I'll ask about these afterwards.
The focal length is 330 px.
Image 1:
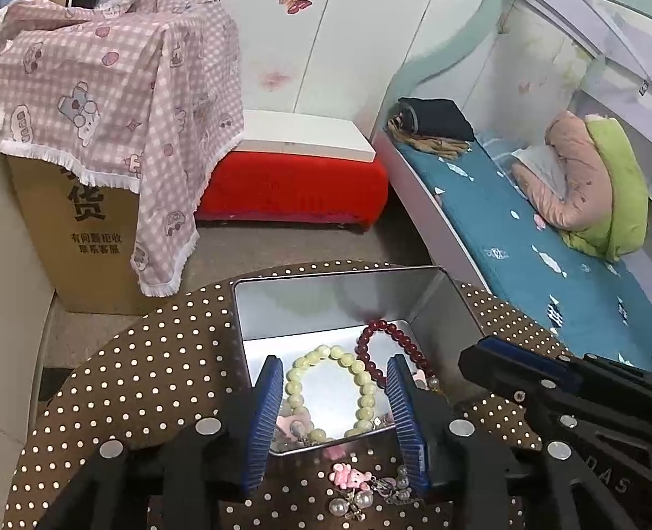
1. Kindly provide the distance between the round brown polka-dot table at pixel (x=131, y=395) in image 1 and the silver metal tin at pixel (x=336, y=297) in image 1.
Approximately 0.150 meters
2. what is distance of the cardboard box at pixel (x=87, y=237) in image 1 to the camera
Approximately 0.712 meters
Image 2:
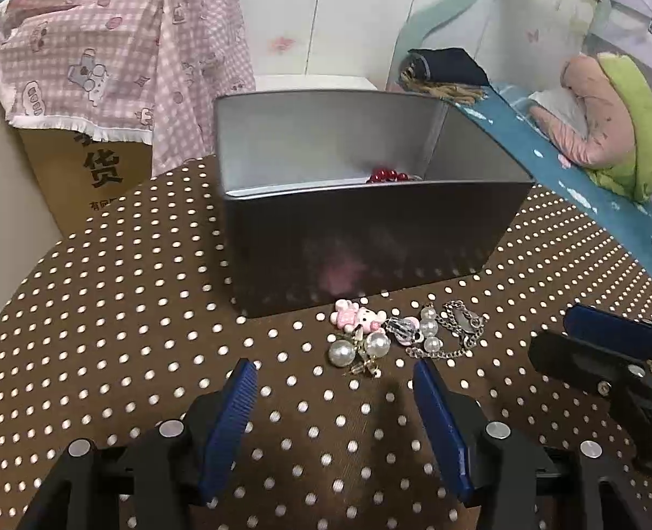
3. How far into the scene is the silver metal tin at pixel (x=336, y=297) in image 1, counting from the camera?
Approximately 0.213 meters
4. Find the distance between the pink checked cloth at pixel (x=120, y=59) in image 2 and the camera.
Approximately 0.445 meters
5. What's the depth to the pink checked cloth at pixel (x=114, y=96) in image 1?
Approximately 0.450 meters
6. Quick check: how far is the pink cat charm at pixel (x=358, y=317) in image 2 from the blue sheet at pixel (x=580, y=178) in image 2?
Approximately 1.327 meters
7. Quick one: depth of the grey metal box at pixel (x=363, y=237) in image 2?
Approximately 0.131 meters
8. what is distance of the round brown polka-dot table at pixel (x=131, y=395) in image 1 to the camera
Approximately 0.176 meters
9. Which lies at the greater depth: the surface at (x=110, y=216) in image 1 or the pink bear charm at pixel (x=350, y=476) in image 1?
The surface at (x=110, y=216) in image 1
